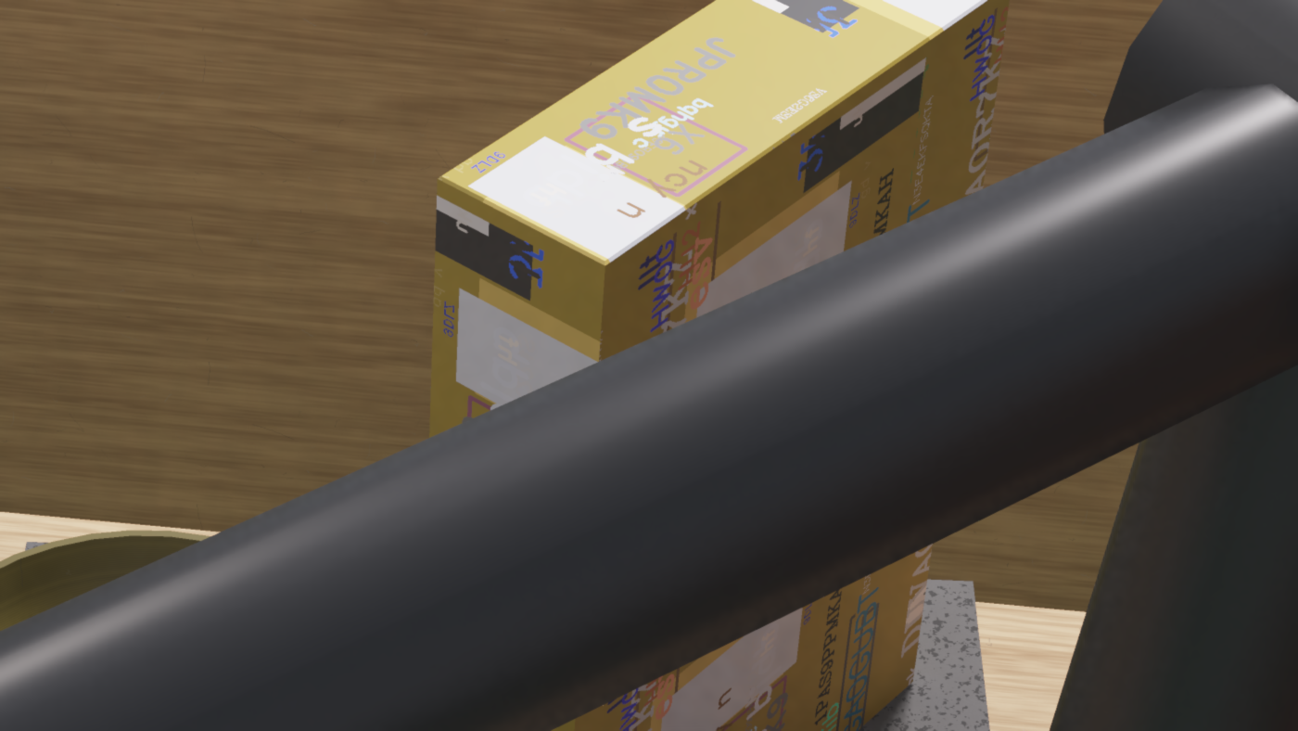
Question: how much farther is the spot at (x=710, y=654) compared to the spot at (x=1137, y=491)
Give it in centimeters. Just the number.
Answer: 37.2

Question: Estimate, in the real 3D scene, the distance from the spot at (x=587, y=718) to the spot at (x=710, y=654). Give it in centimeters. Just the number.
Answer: 6.4

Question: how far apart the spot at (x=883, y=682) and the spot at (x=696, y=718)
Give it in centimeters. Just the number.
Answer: 12.7

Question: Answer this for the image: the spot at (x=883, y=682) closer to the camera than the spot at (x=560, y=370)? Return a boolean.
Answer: false

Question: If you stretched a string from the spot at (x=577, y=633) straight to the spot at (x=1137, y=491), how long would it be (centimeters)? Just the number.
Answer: 17.5

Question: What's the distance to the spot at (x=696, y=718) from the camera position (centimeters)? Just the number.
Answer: 114.5

